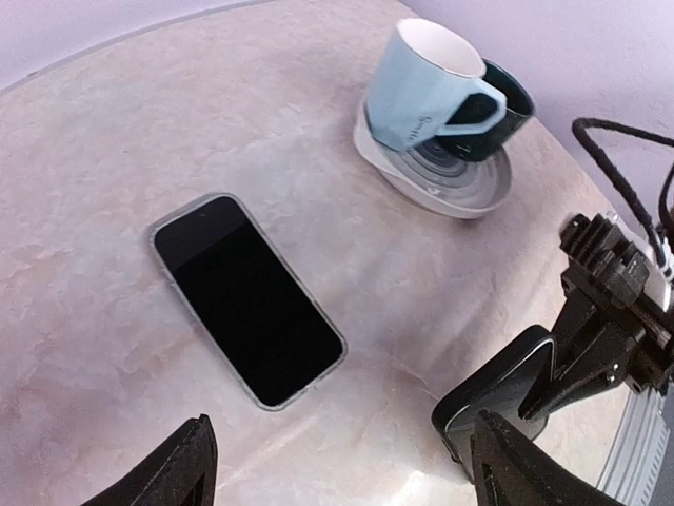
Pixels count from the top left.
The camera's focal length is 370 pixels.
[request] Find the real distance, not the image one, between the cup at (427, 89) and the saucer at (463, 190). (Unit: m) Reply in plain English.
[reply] A straight line from the cup at (427, 89) to the saucer at (463, 190) would be 0.127 meters long.
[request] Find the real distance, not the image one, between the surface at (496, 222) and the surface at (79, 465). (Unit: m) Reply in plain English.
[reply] A straight line from the surface at (496, 222) to the surface at (79, 465) would be 0.420 meters long.
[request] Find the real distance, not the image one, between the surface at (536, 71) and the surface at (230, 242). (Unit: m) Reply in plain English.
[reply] A straight line from the surface at (536, 71) to the surface at (230, 242) would be 0.608 meters long.
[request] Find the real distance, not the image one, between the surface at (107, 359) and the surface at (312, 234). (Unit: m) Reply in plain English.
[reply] A straight line from the surface at (107, 359) to the surface at (312, 234) would be 0.177 meters long.
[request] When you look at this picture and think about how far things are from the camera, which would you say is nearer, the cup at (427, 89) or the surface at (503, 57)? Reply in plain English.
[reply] Of the cup at (427, 89) and the surface at (503, 57), the one in front from the camera's view is the cup at (427, 89).
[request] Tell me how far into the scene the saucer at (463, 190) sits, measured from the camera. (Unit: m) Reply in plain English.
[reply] The distance from the camera to the saucer at (463, 190) is 0.359 meters.
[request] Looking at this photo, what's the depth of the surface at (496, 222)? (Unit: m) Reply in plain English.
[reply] The distance from the camera to the surface at (496, 222) is 0.370 meters.
